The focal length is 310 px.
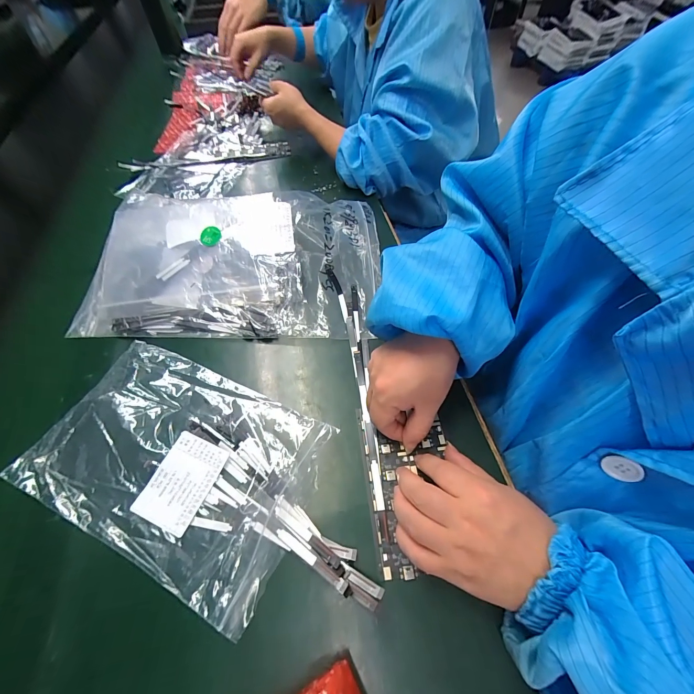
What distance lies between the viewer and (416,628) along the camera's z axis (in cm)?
21.2

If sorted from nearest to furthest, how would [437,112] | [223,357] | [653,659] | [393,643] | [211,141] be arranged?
[653,659] → [393,643] → [223,357] → [437,112] → [211,141]

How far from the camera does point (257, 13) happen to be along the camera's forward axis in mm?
767

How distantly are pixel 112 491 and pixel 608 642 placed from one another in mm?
348

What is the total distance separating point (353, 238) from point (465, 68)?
26.3 centimetres

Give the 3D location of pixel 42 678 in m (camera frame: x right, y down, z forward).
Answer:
(-0.198, 0.216, 0.201)

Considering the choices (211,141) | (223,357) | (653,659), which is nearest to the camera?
(653,659)

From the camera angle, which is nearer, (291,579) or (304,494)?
(291,579)

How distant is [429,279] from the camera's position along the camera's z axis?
236mm

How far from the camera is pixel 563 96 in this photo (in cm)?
19.2

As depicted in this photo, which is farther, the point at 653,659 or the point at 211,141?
the point at 211,141

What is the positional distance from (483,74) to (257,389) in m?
0.530

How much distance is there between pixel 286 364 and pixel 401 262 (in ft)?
0.519

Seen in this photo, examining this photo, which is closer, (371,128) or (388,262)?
(388,262)

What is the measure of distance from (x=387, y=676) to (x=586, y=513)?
171 mm

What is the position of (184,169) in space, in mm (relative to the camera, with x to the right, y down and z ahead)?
(-275, -302, 522)

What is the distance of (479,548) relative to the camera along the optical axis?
197mm

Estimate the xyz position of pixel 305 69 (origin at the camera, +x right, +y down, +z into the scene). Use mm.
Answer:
(-93, -620, 689)

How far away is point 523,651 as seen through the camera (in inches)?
7.15

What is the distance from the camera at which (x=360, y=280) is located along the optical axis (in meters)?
0.382

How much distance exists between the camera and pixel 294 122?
20.61 inches

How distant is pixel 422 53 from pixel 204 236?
0.345 metres

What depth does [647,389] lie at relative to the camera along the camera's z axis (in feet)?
0.494
